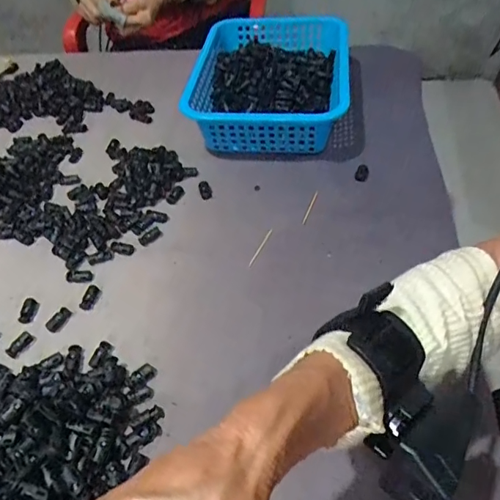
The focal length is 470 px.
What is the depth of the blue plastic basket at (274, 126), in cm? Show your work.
Opposite edges: (179, 98), (350, 97)
Actual span ≈ 24.8 cm
Span in the image = sqrt((350 - 179)^2 + (98 - 97)^2) = 171 px
Depth = focal length * actual span / span in the image = 470 * 24.8 / 171 = 68.2 cm
